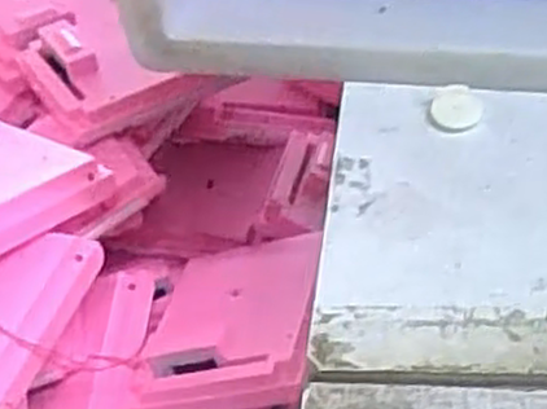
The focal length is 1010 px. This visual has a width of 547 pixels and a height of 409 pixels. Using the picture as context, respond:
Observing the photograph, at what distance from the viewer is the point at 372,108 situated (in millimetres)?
466

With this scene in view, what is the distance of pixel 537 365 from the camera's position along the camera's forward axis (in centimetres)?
35.2

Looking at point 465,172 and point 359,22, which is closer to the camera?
point 465,172

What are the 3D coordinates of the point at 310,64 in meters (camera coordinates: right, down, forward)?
(0.017, -0.066, 0.476)

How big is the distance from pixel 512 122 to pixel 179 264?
45.0 centimetres

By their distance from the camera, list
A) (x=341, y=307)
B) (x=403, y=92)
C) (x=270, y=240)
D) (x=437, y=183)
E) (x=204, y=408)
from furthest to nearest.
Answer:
(x=270, y=240) > (x=204, y=408) > (x=403, y=92) > (x=437, y=183) > (x=341, y=307)

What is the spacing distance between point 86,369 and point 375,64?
35.1cm

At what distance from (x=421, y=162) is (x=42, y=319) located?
33.0 cm

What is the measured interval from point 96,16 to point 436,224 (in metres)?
0.535

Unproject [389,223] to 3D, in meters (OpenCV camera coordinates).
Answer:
(0.048, 0.008, 0.411)

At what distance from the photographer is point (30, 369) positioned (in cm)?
63.0

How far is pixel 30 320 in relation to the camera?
2.187 feet

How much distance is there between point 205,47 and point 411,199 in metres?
0.131

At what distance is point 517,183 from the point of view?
0.415 m

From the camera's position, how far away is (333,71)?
477mm

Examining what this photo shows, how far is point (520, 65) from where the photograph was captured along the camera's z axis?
454 millimetres

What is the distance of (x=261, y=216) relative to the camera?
0.789 meters

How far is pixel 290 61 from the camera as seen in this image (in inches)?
18.81

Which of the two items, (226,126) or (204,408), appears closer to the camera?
(204,408)

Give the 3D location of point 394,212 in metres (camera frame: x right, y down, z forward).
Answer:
(0.050, 0.003, 0.416)

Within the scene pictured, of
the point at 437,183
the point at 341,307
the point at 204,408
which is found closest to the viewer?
the point at 341,307

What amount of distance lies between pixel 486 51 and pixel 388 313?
148 mm

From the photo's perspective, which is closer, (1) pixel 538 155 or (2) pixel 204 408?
(1) pixel 538 155
